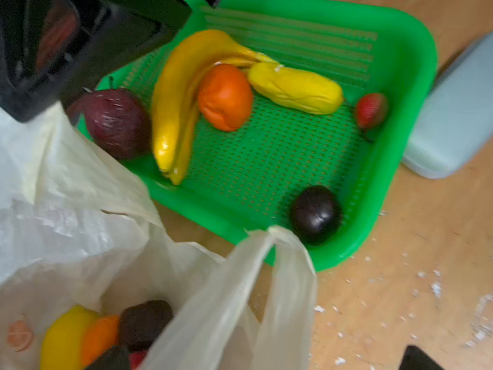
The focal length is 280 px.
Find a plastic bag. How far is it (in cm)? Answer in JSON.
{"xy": [23, 264], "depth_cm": 18.9}
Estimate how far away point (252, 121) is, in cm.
39.5
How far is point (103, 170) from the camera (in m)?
0.142
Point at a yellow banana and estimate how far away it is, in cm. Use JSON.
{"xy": [207, 47], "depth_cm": 34.4}
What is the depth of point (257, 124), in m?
0.391
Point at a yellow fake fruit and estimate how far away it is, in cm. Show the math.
Position in the image: (60, 365)
Edges: (42, 341), (81, 353)
Span in pixels = √((81 − 42)² + (353 − 341)²) = 41 px
Real span ≈ 4.9 cm
Depth = focal length × real span / span in pixels = 280 × 4.9 / 41 = 33.5 cm
